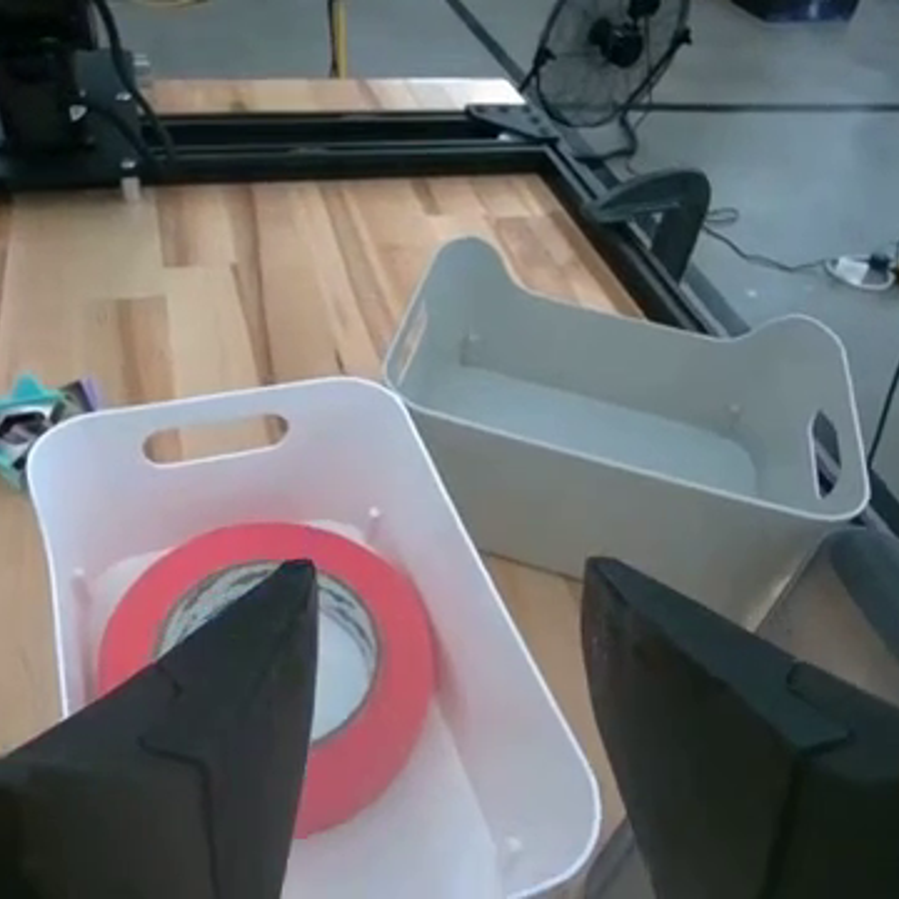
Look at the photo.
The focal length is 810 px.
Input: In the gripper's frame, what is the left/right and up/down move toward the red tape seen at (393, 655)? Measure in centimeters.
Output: 0.7 cm to the left, 11.6 cm down
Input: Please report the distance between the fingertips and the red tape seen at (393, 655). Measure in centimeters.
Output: 19.3 cm
